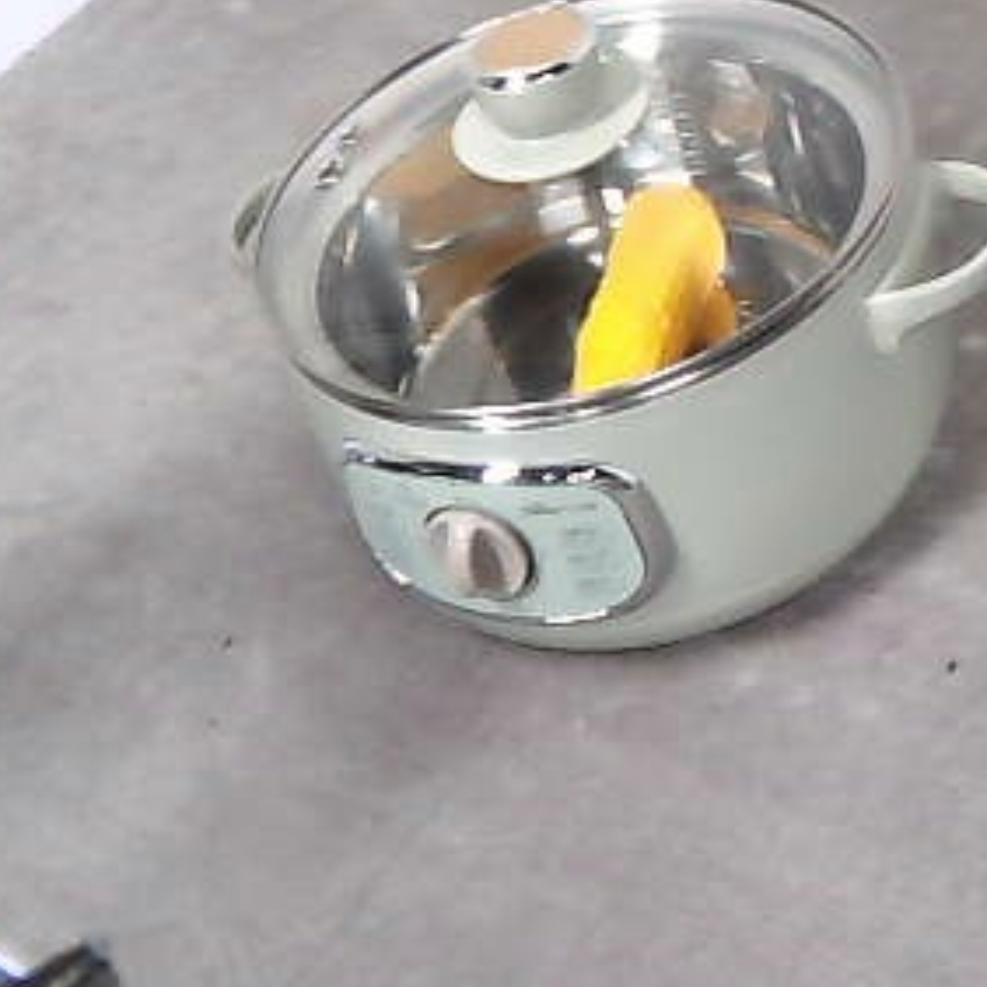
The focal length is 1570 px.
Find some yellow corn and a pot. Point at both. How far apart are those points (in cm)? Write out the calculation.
Yellow corn: pixel (663, 302), depth ≈ 59.1 cm
Pot: pixel (421, 250), depth ≈ 63.2 cm
Difference across the image ≈ 10.0 cm
Depth difference = 63.2 - 59.1 = 4.1 cm
Total distance = √(difference across the image² + depth difference²) = √(10.0² + 4.1²) = 10.8 cm
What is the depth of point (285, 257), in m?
0.593
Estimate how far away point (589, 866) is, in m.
0.547
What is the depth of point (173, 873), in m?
0.590
